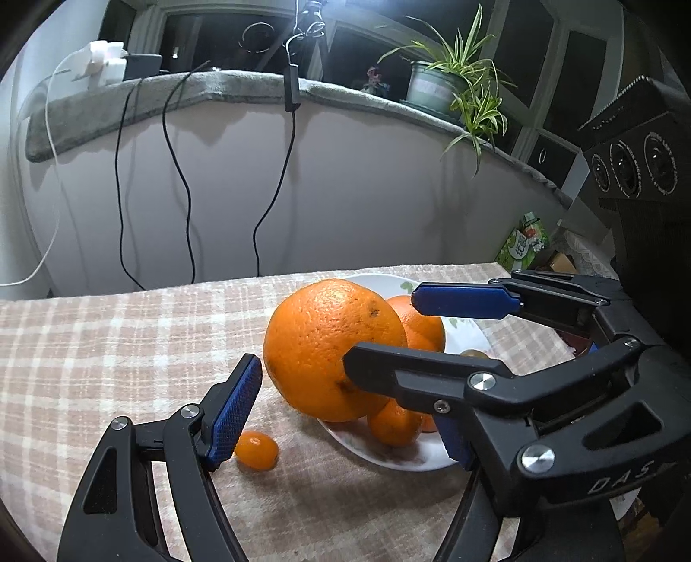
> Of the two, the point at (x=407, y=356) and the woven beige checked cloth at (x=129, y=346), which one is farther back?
The woven beige checked cloth at (x=129, y=346).
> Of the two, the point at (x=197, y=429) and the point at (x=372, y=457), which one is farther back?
The point at (x=372, y=457).
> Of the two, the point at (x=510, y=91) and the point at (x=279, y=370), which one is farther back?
The point at (x=510, y=91).
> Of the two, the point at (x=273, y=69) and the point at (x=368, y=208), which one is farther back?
The point at (x=368, y=208).
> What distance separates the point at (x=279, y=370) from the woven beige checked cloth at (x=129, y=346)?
15.1 cm.
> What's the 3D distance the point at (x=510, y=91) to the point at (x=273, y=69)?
167.9 cm.
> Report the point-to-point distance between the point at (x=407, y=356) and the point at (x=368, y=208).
42.6 cm.
